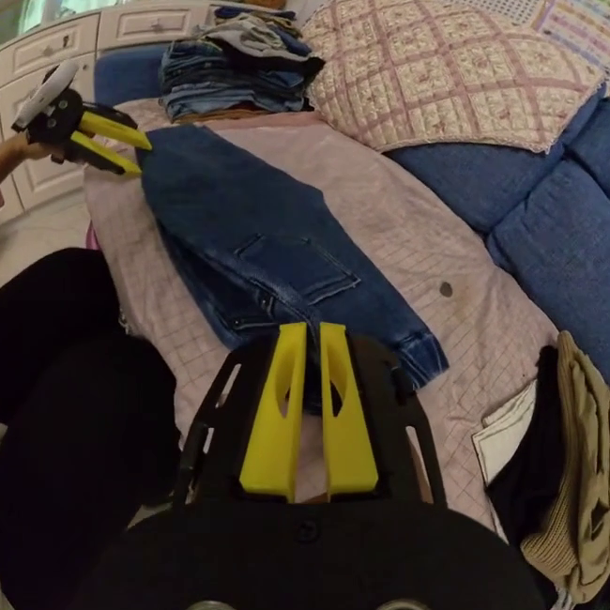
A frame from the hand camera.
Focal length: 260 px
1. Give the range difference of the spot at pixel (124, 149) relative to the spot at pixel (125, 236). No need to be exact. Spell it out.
two hundred twenty-three millimetres
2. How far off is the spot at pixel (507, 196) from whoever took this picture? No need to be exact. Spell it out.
seven hundred fifty-nine millimetres
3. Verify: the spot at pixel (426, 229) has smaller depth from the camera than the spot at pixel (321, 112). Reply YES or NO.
YES
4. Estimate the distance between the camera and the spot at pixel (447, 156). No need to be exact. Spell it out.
eight hundred thirty-three millimetres
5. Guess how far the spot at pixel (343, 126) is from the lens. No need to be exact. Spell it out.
one thousand one hundred twenty-seven millimetres
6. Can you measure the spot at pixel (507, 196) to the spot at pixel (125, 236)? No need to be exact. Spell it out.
one thousand two hundred two millimetres
